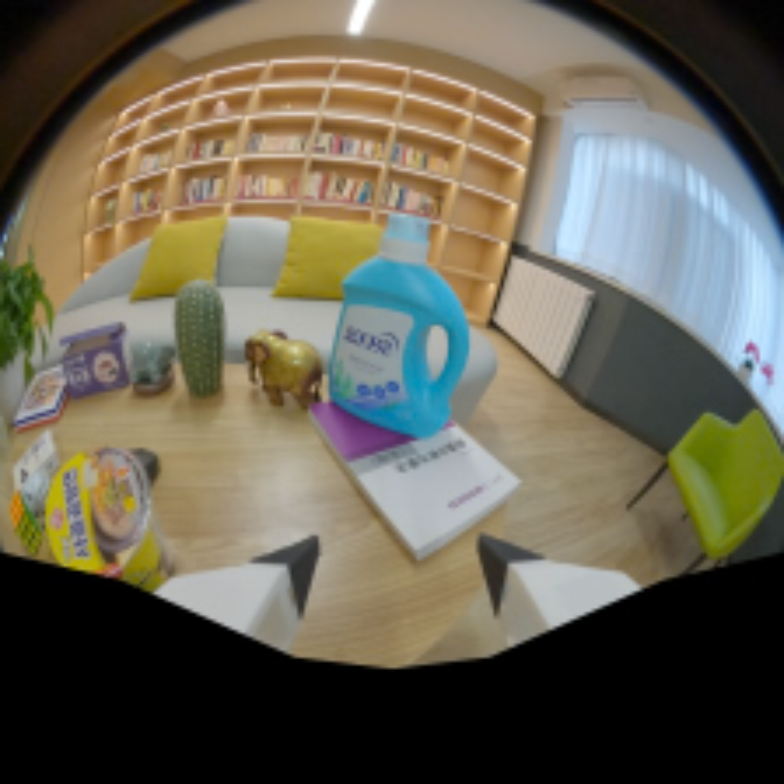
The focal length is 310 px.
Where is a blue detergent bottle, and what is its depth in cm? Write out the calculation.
Location: (379, 372)
Edges: (342, 313), (466, 335)
Size in the image = √((466 − 342)² + (335 − 313)²) = 126 px
Actual size ≈ 15.8 cm
Depth = focal length × actual size / size in the image = 310 × 15.8 / 126 = 38.9 cm
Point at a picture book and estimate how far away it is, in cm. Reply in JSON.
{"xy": [432, 491], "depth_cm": 34.7}
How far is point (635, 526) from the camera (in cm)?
89.9
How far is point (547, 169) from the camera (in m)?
1.942
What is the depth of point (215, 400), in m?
0.431
